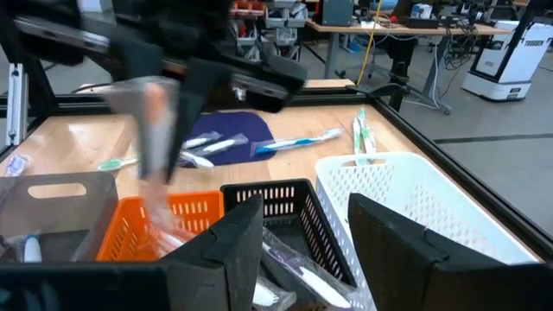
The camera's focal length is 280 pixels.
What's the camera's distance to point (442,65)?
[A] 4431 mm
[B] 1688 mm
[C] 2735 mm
[C]
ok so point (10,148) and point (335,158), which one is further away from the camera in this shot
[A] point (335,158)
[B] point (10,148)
[B]
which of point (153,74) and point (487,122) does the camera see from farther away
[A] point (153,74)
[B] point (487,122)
[B]
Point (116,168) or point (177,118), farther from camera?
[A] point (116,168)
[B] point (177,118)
[A]
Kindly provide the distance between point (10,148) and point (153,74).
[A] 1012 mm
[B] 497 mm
[B]
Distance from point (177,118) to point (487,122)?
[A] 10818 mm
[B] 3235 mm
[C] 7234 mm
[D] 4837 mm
[B]
